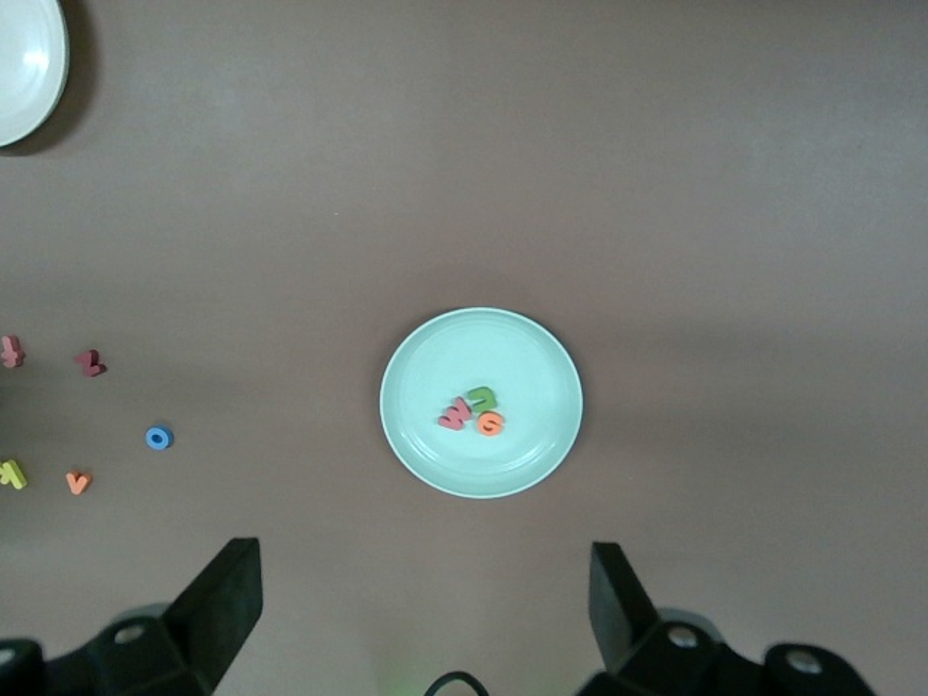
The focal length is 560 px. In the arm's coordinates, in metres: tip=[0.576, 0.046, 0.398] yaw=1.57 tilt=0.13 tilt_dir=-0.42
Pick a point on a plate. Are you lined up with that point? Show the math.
Plate: at (471, 348)
Going straight down, the gripper lands at: (473, 319)
Gap right in the picture ≈ -0.002 m
Gap up in the picture ≈ -0.031 m
Picture right, in the arm's axes = (cos(yaw), sin(yaw)) = (cos(1.57), sin(1.57)) = (0.001, 1.000)
Picture up, in the arm's axes = (-sin(yaw), cos(yaw)) = (-1.000, 0.001)
Move = gap right × picture right + gap up × picture up = -0.002 × (0.001, 1.000) + (-0.031) × (-1.000, 0.001) = (0.031, -0.002) m
Target = tip + move = (0.576, 0.046) + (0.031, -0.002) = (0.607, 0.044) m
Distance to move = √(0.031² + (-0.002)²) = 0.031 m
Lined up (within 0.02 m)? 0.031 ≥ 0.02, so no
